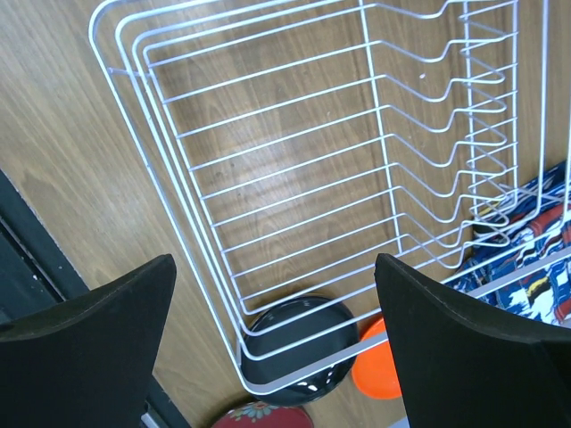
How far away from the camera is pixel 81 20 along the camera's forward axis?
0.278m

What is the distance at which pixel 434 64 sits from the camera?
1.231 ft

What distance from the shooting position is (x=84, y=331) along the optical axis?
0.272ft

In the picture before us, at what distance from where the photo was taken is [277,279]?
40.4cm

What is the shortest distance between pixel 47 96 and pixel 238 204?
18.8cm

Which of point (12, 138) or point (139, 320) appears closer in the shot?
point (139, 320)

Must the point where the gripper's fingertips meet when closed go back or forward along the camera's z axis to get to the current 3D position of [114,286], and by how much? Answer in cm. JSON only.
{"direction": "back", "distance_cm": 4.3}

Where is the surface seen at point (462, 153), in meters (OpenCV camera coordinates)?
(0.211, -0.075, 0.421)

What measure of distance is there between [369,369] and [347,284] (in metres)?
0.144

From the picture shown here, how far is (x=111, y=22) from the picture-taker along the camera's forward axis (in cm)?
28.3

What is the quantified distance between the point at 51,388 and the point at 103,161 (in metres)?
0.283

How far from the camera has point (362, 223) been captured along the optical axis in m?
0.412

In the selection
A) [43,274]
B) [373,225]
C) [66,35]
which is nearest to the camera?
[66,35]

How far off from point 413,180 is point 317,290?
174 millimetres

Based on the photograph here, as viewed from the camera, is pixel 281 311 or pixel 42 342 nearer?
pixel 42 342

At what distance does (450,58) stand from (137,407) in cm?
41.9

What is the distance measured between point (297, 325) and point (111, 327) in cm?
33.6

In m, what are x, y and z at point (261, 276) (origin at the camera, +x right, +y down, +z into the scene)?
(-0.030, 0.069, 0.397)

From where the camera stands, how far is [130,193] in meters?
0.329

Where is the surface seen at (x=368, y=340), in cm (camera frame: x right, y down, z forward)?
(7.7, 11.9, 33.3)

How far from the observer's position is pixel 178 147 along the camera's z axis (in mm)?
330

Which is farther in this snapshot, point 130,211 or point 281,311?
point 281,311

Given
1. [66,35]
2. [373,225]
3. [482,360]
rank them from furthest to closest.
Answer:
[373,225]
[66,35]
[482,360]

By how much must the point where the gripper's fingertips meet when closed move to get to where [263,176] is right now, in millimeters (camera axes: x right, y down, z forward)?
(-19, -60, 211)

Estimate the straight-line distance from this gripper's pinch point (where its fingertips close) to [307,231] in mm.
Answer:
247

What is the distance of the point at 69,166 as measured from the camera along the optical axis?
307 mm

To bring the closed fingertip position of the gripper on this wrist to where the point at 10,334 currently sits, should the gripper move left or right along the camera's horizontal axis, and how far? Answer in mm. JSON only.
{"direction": "left", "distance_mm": 50}
